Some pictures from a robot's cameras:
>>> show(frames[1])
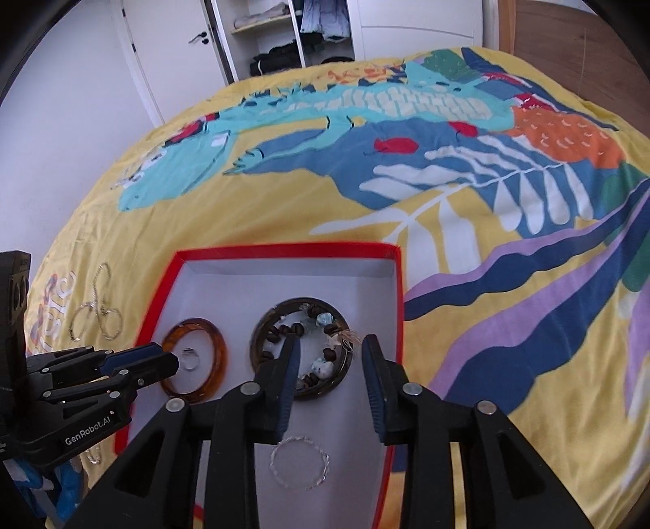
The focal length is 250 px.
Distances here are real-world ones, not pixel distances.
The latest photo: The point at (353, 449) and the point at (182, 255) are 21.7 cm apart.
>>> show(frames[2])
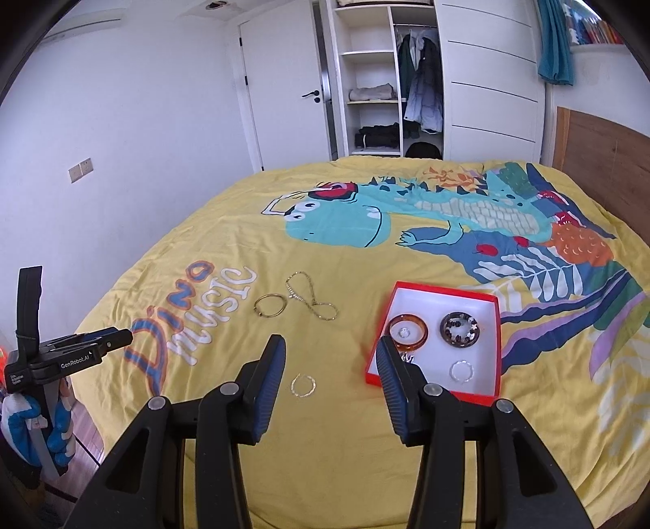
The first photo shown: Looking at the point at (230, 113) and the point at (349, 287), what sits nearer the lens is the point at (349, 287).
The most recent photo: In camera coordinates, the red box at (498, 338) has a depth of 33.8 cm.
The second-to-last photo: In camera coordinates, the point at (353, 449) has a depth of 12.9 cm.
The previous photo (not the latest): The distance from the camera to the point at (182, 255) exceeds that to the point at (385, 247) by 4.3 cm.
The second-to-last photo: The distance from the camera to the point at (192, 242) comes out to 25.3 cm.
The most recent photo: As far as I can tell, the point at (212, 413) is 6.3 cm from the camera.
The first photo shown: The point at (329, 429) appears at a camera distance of 14.0 cm.
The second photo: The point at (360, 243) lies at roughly 63.5 cm from the camera.
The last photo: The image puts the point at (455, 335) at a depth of 39.1 cm.
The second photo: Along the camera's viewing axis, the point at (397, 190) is 87.5 cm out.
